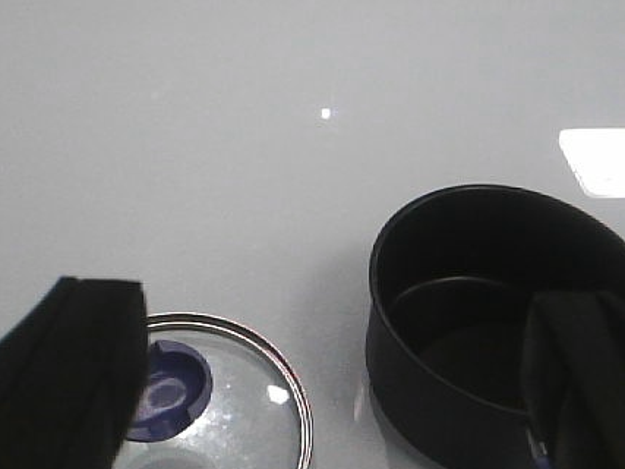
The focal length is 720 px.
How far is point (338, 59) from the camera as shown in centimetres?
72.1

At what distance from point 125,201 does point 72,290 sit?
48.0 centimetres

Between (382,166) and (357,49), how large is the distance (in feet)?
0.60

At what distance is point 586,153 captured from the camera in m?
0.64

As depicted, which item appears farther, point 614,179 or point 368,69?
point 368,69

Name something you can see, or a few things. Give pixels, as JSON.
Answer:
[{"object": "lid", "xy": [199, 434]}]

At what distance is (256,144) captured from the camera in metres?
0.62

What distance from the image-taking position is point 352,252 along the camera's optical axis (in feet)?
1.77

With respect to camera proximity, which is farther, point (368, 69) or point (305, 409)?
point (368, 69)

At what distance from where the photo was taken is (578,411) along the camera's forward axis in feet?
0.29

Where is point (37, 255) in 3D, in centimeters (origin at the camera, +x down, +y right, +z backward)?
(1.4, -19.5, -52.5)

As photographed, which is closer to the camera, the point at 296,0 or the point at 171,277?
the point at 171,277

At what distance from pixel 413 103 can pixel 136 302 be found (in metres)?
0.60

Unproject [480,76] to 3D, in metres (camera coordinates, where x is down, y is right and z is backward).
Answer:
(-0.160, 0.171, -0.714)

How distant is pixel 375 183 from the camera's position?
59.4 centimetres

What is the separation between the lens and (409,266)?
1.606ft

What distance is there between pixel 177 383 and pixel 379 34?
19.04 inches

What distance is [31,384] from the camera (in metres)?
0.09
